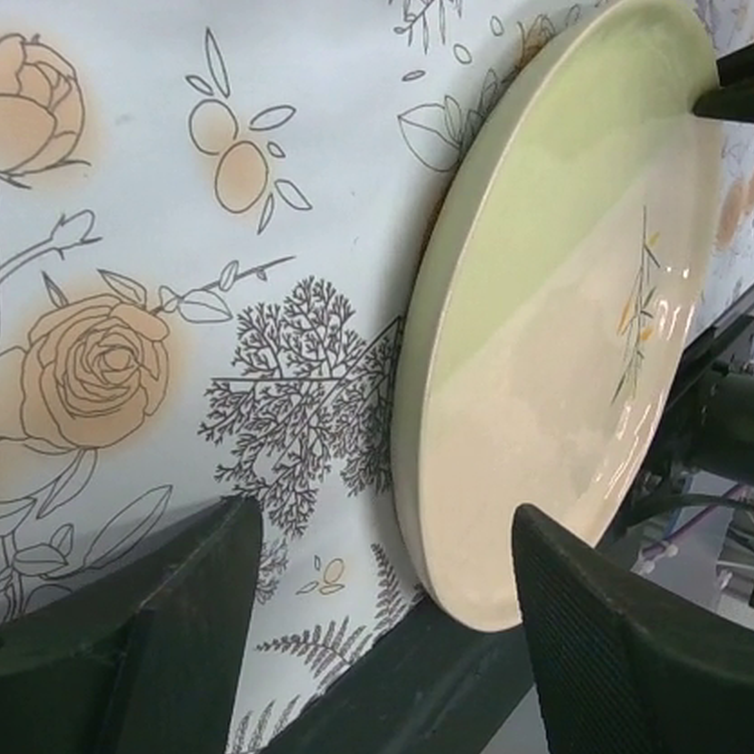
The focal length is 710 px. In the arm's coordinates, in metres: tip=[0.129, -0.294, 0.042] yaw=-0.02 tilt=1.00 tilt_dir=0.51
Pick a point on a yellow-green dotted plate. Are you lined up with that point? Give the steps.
Yellow-green dotted plate: pixel (559, 281)
Where the gripper would land if lowered vertically: (295, 484)
Offset right in the picture ~ 0.112 m
Offset up in the picture ~ 0.028 m
Picture right, in the arm's axes = (cos(yaw), sin(yaw)) = (cos(-0.02), sin(-0.02)) = (1.000, -0.020)
Picture up, in the arm's axes = (-sin(yaw), cos(yaw)) = (0.020, 1.000)
Move = offset right * picture right + offset up * picture up = 0.112 * (1.000, -0.020) + 0.028 * (0.020, 1.000) = (0.113, 0.026) m
New position = tip + move = (0.129, -0.294) + (0.113, 0.026) = (0.242, -0.268) m
Length of the move = sqrt(0.113**2 + 0.026**2) = 0.116 m
Lined up (within 0.02 m)? 0.116 >= 0.02, so no
